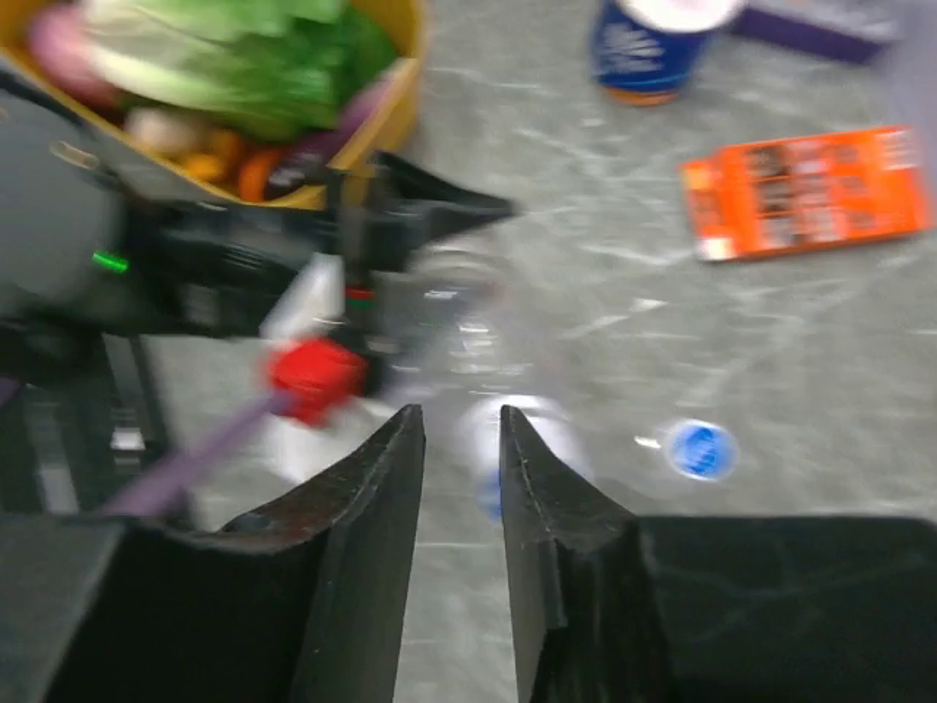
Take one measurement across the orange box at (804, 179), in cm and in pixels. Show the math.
Real size ~ 10.3 cm
Endpoints: (798, 138), (814, 249)
Apparent size = sqrt((814 - 798)**2 + (249 - 138)**2) = 112 px
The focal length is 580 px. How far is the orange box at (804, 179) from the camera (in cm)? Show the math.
Depth = focal length * real size / apparent size = 580 * 10.3 / 112 = 53.3 cm
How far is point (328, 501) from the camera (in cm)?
8.5
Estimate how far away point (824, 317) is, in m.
0.52
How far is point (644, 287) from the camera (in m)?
0.51
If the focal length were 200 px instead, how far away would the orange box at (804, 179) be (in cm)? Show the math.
Depth = focal length * real size / apparent size = 200 * 10.3 / 112 = 18.4 cm
